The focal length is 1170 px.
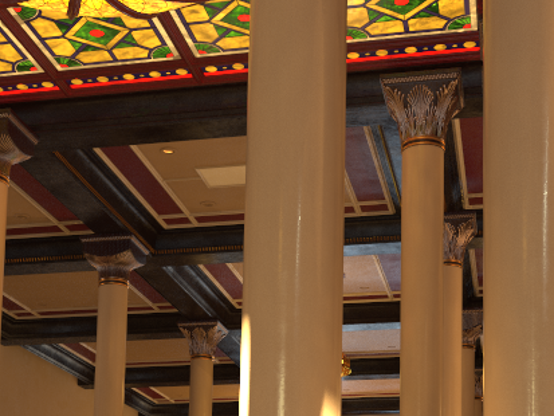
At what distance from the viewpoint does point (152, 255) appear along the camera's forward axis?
48.7 ft

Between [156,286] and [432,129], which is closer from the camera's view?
[432,129]

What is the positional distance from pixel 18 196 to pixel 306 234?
10246 millimetres

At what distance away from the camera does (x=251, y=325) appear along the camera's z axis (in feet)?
13.0

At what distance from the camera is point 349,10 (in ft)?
32.2

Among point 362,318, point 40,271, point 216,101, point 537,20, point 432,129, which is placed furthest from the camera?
point 362,318

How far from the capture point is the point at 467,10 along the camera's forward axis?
9792 mm

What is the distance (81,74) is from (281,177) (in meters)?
7.00

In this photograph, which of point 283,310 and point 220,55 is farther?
point 220,55

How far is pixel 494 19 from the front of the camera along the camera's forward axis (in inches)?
164

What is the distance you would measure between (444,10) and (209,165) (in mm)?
3844

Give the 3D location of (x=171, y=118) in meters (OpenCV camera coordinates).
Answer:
(-0.99, -0.78, 11.11)

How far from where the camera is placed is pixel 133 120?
36.7 ft

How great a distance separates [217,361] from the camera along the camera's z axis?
71.7ft

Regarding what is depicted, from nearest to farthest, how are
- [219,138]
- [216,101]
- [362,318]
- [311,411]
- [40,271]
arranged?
[311,411]
[216,101]
[219,138]
[40,271]
[362,318]

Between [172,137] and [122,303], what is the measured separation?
10.5 ft

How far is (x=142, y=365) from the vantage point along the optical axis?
2224 centimetres

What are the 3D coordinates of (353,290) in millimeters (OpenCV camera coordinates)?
(1135, 1207, 17343)

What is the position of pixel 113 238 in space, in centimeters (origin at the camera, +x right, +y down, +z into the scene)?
(-193, 36, 1401)

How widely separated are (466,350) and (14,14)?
931 cm

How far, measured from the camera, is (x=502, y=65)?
4.09m

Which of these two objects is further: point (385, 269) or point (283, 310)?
point (385, 269)

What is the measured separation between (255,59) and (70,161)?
26.8 feet
